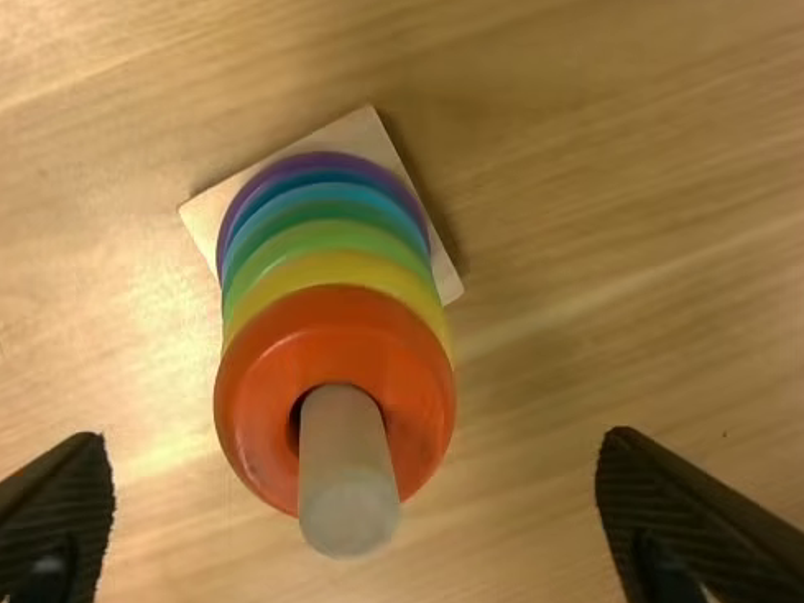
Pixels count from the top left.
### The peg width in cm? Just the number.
1.4

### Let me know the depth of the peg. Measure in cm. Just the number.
8.9

